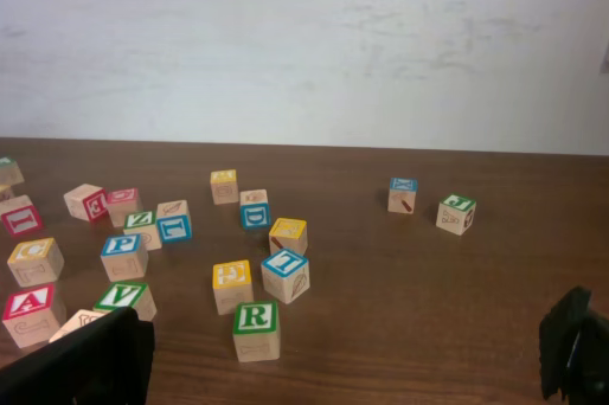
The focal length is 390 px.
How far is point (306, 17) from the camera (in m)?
0.537
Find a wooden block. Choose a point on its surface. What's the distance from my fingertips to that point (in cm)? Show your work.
Where the fingertips would meet: at (328, 331), depth ≈ 9.5 cm
Wooden block: at (231, 274), depth ≈ 32.0 cm
Forward = object depth - fingertip depth = 32.0 - 9.5 = 22.5 cm
Right of the fingertips ≈ -8.1 cm
Down from the fingertips ≈ 3.5 cm
Total distance = √(forward² + right² + down²) = √(22.5² + (-8.1)² + 3.5²) = 24.2 cm
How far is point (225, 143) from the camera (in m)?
0.645
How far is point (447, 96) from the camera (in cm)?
57.3
